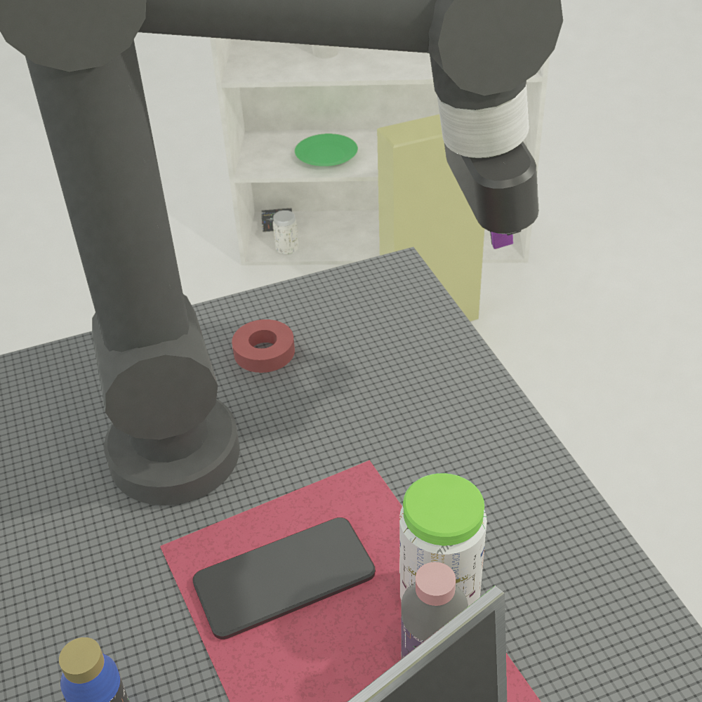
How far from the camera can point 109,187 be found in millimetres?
733

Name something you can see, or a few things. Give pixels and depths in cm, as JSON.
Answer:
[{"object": "bottle", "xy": [89, 674], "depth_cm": 70.3}]

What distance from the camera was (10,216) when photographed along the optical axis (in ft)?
9.425

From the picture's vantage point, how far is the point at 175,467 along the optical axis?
3.056 ft

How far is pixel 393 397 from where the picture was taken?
1041 mm

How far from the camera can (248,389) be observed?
41.68 inches

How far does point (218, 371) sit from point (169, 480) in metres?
0.191

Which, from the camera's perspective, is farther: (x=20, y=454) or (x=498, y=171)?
(x=20, y=454)

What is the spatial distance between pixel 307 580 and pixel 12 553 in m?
0.281

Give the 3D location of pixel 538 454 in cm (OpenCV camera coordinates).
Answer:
(18.7, 10.3, 97.3)

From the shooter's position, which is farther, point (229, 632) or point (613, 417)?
point (613, 417)

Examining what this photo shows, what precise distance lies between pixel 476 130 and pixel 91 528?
20.03 inches

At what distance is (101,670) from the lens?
28.10 inches

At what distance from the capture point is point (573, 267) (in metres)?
2.590

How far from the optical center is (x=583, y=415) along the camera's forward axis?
86.00 inches

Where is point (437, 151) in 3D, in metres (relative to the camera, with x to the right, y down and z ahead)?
(0.184, -0.423, 2.074)

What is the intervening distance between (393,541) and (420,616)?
0.165m
